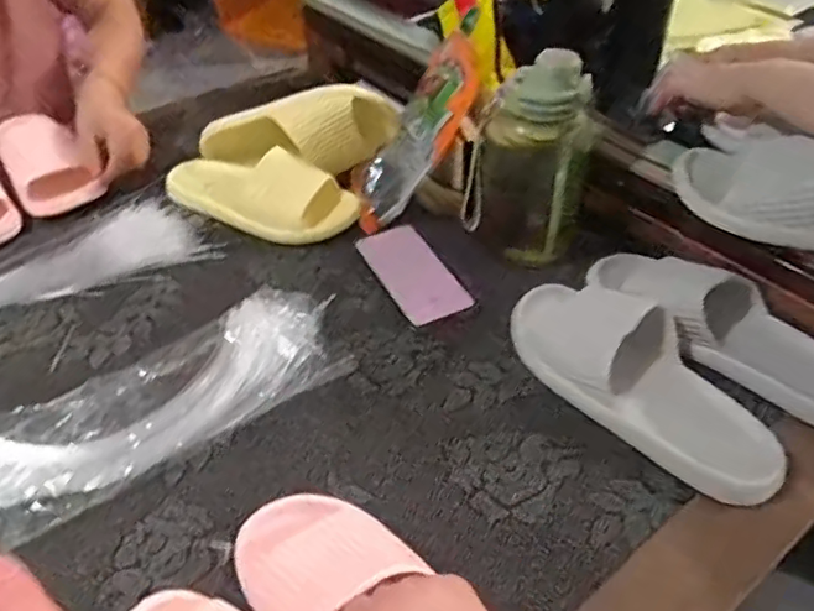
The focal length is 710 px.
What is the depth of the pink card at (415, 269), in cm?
75.8
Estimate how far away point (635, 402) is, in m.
0.588
